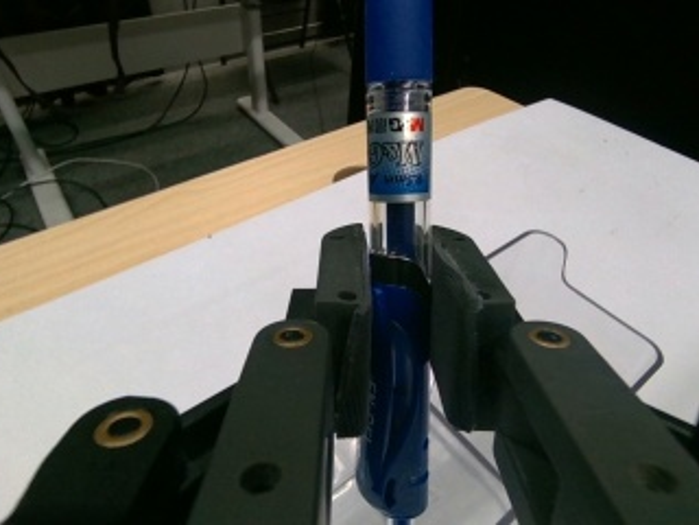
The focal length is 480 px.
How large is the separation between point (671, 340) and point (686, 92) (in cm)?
53.9

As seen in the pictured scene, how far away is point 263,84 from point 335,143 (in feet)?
4.29

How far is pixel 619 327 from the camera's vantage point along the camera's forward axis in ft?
0.55

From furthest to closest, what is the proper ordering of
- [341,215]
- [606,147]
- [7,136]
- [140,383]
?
[7,136]
[606,147]
[341,215]
[140,383]

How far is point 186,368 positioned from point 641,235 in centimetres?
32.1

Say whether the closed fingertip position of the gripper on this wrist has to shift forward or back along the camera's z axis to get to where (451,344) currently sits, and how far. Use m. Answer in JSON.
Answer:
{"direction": "back", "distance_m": 0.026}

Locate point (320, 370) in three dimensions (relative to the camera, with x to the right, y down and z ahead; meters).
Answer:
(-0.004, 0.015, 0.066)

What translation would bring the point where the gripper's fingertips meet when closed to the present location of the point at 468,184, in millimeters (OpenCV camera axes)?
(82, -64, 265)

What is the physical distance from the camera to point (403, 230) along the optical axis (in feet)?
0.31

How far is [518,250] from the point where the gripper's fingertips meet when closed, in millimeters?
83

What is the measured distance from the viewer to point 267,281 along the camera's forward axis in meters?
0.29

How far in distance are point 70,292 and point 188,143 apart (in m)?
1.37

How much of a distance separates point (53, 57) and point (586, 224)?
4.485ft

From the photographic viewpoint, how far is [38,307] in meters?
0.27

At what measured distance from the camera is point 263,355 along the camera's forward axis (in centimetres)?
6.9

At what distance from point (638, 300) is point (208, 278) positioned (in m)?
0.27

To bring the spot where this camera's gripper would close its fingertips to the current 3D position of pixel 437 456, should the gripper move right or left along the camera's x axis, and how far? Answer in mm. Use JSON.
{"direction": "right", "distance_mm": 28}

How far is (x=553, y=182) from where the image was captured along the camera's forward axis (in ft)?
1.26

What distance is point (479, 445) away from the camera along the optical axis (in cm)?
22.1

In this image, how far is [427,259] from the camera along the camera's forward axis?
0.317ft

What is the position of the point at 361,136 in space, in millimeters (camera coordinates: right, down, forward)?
(12, -123, 463)

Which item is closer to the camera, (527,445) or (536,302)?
(527,445)

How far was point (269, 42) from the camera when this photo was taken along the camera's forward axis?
2.06 metres

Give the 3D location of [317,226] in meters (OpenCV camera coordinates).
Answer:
(-0.022, -0.025, 0.332)

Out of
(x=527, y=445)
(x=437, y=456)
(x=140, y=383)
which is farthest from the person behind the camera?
(x=140, y=383)

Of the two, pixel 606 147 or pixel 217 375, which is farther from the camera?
pixel 606 147

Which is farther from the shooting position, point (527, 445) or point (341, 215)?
point (341, 215)
